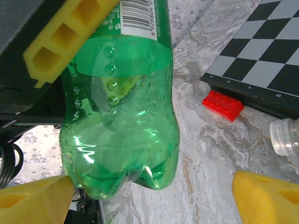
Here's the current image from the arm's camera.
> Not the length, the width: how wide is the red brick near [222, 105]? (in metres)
roughly 0.034 metres
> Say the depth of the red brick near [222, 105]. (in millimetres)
roughly 296 millimetres
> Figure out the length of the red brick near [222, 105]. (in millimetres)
roughly 63 millimetres
